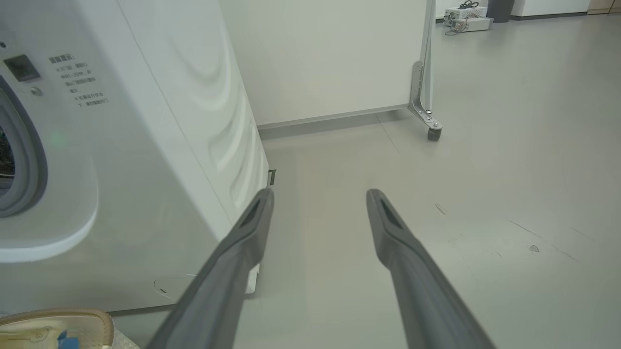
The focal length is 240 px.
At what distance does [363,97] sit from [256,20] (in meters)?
0.429

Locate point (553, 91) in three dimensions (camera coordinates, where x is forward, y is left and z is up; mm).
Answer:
(991, -1083, 445)

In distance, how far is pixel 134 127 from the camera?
0.780 ft

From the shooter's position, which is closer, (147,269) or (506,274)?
(147,269)

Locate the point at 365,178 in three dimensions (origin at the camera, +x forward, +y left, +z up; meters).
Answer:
(0.736, -0.173, 0.043)

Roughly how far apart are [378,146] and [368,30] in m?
0.371

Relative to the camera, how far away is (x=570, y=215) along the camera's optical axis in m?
0.522

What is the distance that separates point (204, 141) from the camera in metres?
0.367

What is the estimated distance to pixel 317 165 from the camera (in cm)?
83.3

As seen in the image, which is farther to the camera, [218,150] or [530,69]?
[530,69]

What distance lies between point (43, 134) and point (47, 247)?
0.209 meters

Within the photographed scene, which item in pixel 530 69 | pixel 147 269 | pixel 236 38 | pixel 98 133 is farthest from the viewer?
pixel 530 69

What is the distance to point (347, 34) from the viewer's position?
2.417ft

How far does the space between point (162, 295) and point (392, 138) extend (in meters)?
0.841

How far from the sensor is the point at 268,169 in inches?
32.87

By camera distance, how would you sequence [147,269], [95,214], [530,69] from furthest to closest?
[530,69] > [147,269] > [95,214]

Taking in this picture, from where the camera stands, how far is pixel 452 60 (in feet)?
4.939

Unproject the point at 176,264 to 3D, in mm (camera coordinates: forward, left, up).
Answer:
(386, 219, -119)

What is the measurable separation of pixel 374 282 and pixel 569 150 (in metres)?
0.764

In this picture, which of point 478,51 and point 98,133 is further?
point 478,51

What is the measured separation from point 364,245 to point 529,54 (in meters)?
1.815

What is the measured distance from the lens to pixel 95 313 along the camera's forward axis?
0.355m

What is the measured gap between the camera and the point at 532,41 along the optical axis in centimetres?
161.2
